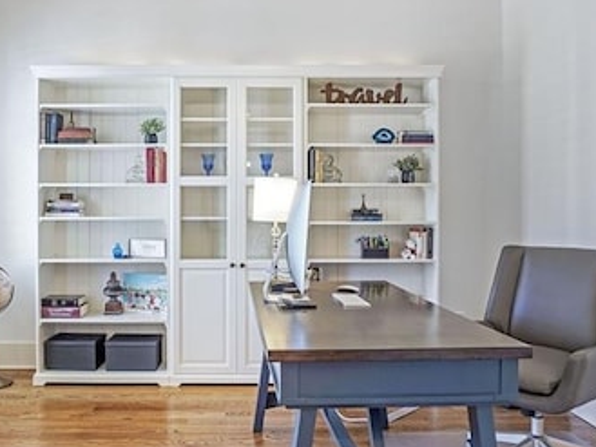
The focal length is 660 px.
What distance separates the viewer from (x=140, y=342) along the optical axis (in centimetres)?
439

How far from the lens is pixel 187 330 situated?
440 centimetres

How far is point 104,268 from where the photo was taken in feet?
15.4

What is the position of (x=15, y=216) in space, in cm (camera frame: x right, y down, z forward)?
(-206, -5, 465)

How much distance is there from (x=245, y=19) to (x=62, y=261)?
2.16 meters

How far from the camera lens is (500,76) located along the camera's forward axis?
4906 mm

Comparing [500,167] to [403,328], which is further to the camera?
[500,167]

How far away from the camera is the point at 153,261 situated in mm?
4549

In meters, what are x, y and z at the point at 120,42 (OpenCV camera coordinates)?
(-1.29, -1.32, 4.66)

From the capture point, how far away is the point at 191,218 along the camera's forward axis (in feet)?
14.8

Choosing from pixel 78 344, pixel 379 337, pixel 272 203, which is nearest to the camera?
pixel 379 337

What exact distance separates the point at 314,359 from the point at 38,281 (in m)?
3.10

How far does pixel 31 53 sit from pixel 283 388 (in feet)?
12.3

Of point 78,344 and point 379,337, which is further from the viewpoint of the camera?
point 78,344

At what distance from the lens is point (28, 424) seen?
11.6ft

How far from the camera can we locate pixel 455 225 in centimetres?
494

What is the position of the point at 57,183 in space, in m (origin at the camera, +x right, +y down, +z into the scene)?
(-1.69, -0.28, 4.48)

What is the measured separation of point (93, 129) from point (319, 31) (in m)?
1.79

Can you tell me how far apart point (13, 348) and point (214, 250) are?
1.66 metres

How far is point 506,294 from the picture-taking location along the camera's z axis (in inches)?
142

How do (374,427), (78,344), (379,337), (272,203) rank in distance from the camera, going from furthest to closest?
(78,344) → (272,203) → (374,427) → (379,337)

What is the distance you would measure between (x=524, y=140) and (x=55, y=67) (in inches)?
126
